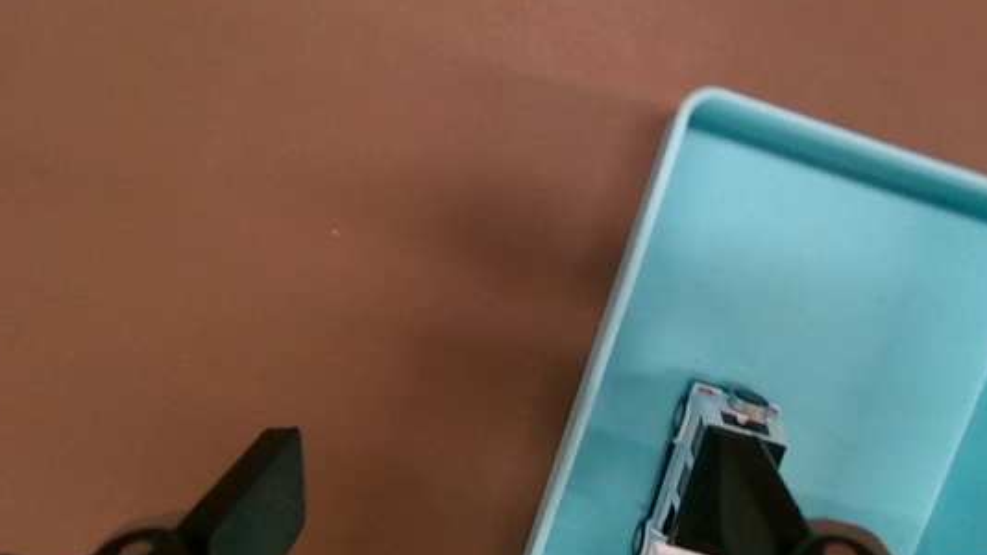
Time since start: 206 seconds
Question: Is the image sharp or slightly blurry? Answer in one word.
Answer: Blurry

Question: Self-check: in my camera frame, up or down to aim at the jeep at (682, 478)?
Answer: down

Question: What's the spacing between the jaw tips and the bin at (858, 282) in inches?
Answer: 11.8

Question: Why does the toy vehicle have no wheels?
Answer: It does have wheels.

Question: How much more must the gripper move forward for its fingers to be level with the jeep at (682, 478) in inches?
Answer: 7.9

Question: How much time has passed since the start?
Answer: 206 seconds

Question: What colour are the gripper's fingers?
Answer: Black

